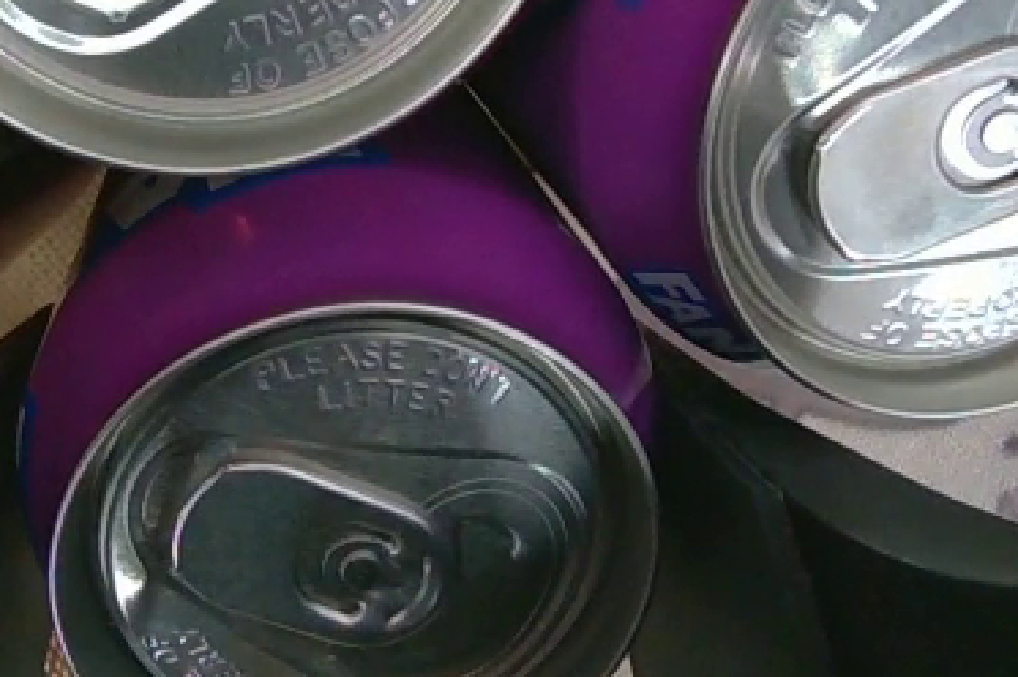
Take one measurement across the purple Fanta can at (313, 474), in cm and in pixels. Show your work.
Physical span ≈ 5.3 cm
Edge pixels: (47, 541), (649, 391)
Span in pixels = √((649 - 47)² + (541 - 391)²) = 620 px
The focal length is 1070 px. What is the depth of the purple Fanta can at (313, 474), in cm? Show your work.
Distance = focal length × physical span / span in pixels = 1070 × 5.3 / 620 = 9.1 cm
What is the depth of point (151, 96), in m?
0.077
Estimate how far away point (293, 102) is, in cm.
7.9
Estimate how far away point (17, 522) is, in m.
0.101
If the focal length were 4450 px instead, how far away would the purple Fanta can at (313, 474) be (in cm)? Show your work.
Distance = focal length × physical span / span in pixels = 4450 × 5.3 / 620 = 38.0 cm
